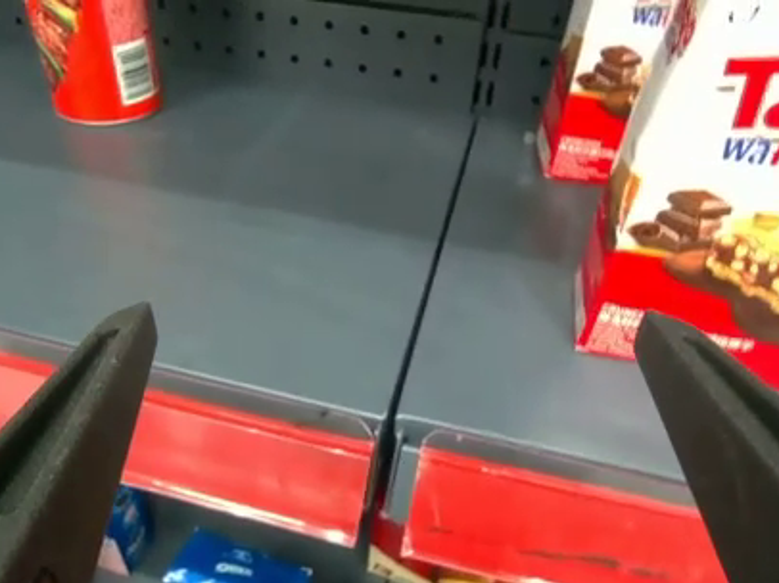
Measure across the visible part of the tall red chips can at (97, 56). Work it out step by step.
Real size ≈ 6.1 cm
Edge pixels: (45, 66), (151, 47)
Size in the image = √((151 − 45)² + (66 − 47)²) = 108 px
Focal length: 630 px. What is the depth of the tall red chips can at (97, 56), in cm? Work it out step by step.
Depth = focal length × real size / size in the image = 630 × 6.1 / 108 = 35.6 cm
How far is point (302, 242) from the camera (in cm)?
30.1
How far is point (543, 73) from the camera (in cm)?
41.4
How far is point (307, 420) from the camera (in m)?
0.229
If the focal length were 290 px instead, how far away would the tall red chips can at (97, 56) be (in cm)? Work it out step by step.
Depth = focal length × real size / size in the image = 290 × 6.1 / 108 = 16.4 cm
